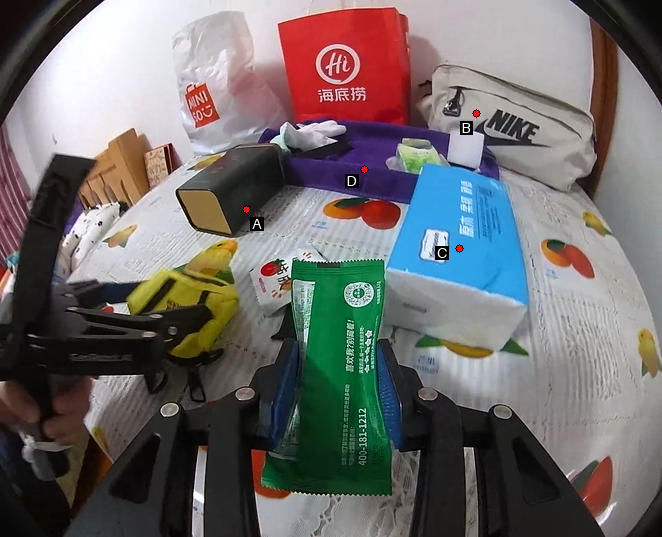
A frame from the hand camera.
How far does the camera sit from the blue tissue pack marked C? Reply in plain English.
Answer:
Somewhere near 137 millimeters.
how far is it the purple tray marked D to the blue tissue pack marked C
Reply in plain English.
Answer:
Around 173 millimeters.
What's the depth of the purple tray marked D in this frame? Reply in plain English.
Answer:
267 millimeters from the camera.
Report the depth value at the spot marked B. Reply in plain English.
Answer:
The depth is 313 millimeters.
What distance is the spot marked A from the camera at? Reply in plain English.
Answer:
268 millimeters from the camera.
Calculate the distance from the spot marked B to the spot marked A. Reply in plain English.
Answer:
I'd say 395 millimeters.
